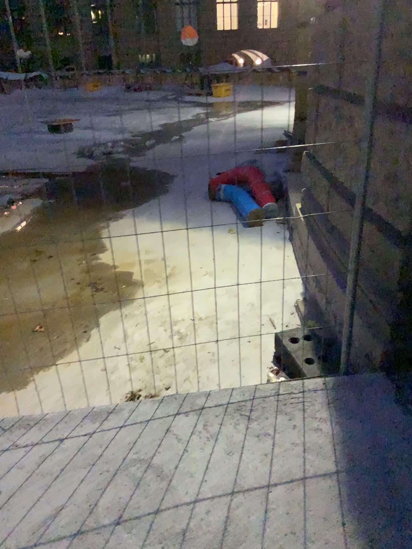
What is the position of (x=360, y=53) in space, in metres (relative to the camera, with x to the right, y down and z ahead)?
(0.79, -1.10, 2.32)

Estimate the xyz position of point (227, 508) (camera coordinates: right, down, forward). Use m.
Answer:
(0.08, 0.82, 1.57)

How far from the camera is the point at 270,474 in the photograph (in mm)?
1675

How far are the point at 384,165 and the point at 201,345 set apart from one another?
1.42 m

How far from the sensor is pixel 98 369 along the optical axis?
8.60 feet

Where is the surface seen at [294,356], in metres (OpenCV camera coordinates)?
(0.47, 0.47, 2.42)

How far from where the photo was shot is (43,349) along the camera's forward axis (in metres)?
3.01

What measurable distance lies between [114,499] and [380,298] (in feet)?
4.96

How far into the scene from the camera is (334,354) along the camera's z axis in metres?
2.66

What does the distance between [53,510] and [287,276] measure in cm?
264

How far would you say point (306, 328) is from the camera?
2.66 m

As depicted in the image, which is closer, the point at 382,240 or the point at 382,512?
the point at 382,512

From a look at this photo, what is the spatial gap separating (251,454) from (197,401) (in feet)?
1.27

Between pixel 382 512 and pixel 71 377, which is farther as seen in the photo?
pixel 71 377

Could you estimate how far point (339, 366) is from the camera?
2512 millimetres

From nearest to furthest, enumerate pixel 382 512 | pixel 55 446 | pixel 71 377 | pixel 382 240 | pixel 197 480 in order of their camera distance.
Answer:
pixel 382 512 < pixel 197 480 < pixel 55 446 < pixel 382 240 < pixel 71 377

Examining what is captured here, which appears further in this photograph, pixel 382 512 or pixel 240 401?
pixel 240 401

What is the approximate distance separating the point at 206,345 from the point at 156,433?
94 centimetres

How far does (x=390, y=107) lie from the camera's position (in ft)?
6.77

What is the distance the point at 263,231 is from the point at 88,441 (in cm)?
315

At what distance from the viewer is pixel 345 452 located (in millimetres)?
1739

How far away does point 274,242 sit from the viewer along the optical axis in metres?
4.41

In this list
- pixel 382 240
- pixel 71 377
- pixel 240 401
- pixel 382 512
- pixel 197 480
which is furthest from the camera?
pixel 71 377
